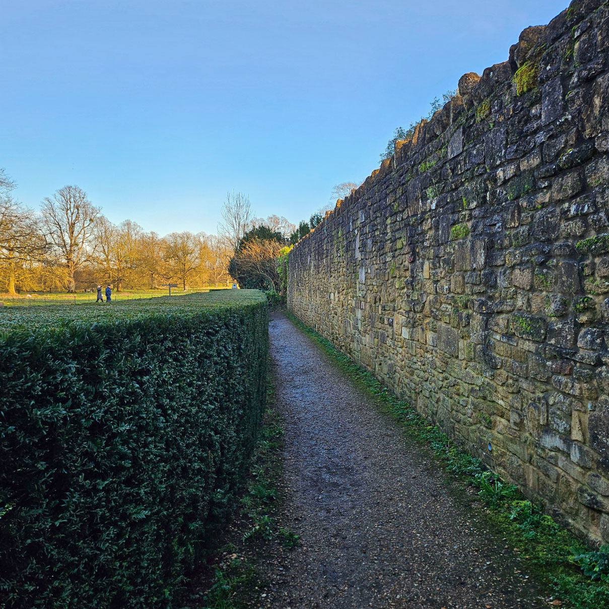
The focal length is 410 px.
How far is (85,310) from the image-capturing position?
9.73 ft

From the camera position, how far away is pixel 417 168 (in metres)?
5.70

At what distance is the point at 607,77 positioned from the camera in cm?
251

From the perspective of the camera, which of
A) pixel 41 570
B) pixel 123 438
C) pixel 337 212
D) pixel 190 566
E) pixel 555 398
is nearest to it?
pixel 41 570

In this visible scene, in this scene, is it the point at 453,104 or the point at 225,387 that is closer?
the point at 225,387

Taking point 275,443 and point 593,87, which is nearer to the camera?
point 593,87

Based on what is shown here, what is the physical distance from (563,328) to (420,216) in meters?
3.01

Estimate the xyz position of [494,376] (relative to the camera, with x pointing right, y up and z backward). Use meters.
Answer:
(1.77, -0.67, -3.77)

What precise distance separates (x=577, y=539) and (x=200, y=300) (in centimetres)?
507

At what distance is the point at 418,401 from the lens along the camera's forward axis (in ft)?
18.6

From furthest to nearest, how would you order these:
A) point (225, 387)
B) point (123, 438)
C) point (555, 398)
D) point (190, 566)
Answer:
1. point (225, 387)
2. point (555, 398)
3. point (190, 566)
4. point (123, 438)

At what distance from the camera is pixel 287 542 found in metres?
3.03

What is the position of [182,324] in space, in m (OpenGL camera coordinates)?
(-0.80, -0.13, -2.64)

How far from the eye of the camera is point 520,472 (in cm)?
338

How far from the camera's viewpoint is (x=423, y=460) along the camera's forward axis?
4.30m

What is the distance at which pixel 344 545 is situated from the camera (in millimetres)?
2998

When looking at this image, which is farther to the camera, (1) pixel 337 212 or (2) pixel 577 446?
(1) pixel 337 212

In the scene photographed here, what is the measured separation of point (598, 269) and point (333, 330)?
916cm

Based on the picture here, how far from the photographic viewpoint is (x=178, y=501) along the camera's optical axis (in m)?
2.38

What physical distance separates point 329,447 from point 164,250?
41700 millimetres

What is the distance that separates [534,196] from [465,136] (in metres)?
1.49

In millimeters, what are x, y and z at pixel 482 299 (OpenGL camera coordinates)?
(1750, 49, -3979)

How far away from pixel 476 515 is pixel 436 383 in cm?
199
